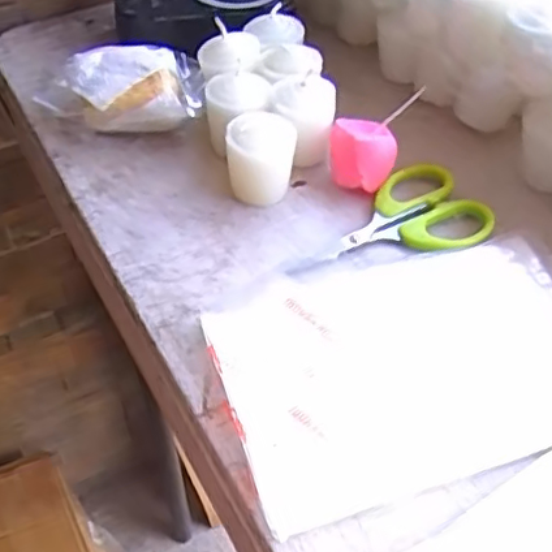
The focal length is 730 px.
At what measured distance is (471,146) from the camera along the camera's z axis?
1.510 ft

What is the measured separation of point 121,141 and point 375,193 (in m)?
0.16

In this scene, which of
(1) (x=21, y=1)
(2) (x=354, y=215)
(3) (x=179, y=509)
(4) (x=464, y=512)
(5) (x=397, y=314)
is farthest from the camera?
(3) (x=179, y=509)

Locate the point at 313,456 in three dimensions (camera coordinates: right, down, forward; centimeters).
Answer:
(1.5, 7.4, 29.7)

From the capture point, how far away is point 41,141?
45.7 cm

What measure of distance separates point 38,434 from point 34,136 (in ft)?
1.87

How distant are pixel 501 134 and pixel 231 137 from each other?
178 mm

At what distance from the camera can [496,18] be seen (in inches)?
15.58

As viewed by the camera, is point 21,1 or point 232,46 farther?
point 21,1

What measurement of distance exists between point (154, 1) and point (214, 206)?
167 millimetres

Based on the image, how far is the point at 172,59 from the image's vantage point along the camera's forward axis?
0.46 m

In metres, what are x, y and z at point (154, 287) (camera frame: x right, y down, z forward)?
(-0.063, 0.006, 0.379)

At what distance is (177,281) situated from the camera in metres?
0.38

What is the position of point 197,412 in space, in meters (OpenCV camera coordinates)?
(-0.036, 0.062, 0.331)

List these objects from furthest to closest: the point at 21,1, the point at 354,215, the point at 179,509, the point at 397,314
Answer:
the point at 179,509 → the point at 21,1 → the point at 354,215 → the point at 397,314

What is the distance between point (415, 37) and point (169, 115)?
16.1 cm

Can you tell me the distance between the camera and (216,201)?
1.370 feet

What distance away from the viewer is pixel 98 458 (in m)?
1.04

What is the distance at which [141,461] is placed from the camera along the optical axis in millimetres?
1078

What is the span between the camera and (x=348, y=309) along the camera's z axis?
353 mm

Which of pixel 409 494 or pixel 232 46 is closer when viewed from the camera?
pixel 409 494

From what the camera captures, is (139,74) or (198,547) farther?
(198,547)

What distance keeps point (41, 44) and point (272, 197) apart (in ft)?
0.78
